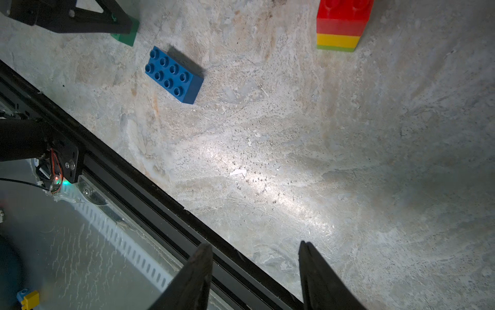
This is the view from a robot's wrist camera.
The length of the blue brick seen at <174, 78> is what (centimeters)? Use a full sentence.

End to end, the blue brick seen at <174, 78> spans about 6.5 cm.

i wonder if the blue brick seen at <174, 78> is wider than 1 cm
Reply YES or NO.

YES.

